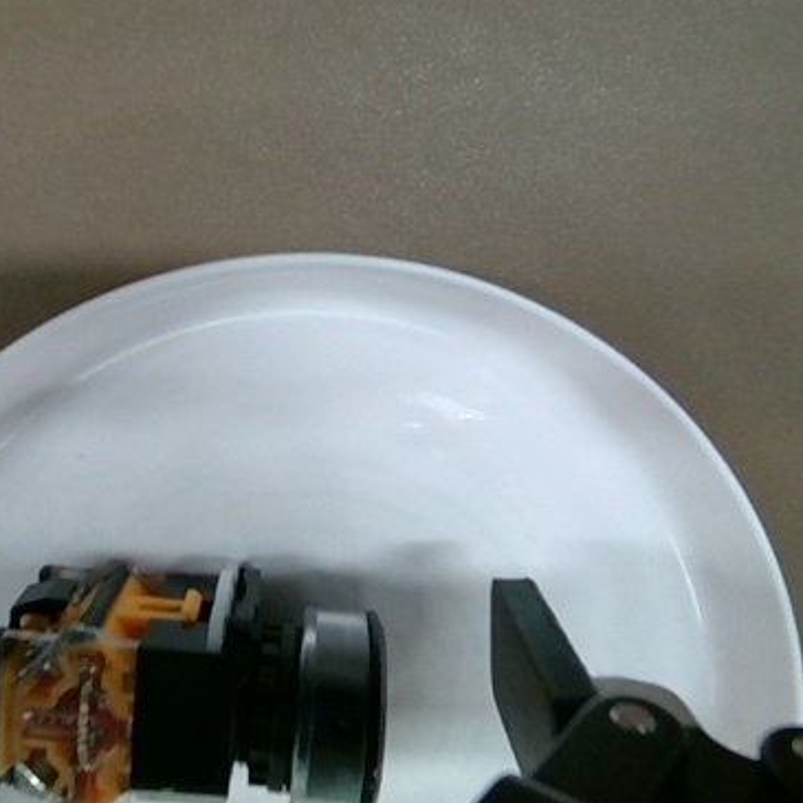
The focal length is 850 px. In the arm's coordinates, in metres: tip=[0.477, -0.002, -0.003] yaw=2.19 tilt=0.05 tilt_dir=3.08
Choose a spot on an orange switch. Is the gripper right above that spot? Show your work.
Orange switch: at (168, 608)
Going straight down, the gripper lands at: (239, 597)
Offset right in the picture ≈ -0.012 m
Offset up in the picture ≈ 0.005 m
Picture right, in the arm's axes = (cos(yaw), sin(yaw)) = (cos(2.19), sin(2.19)) = (-0.580, 0.814)
Picture up, in the arm's axes = (-sin(yaw), cos(yaw)) = (-0.814, -0.580)
Move = offset right × picture right + offset up × picture up = -0.012 × (-0.580, 0.814) + 0.005 × (-0.814, -0.580) = (0.003, -0.013) m
New position = tip + move = (0.477, -0.002) + (0.003, -0.013) = (0.480, -0.015) m
Length of the move = √(0.003² + (-0.013)²) = 0.013 m
Lined up (within 0.02 m)? 0.013 < 0.02, so yes
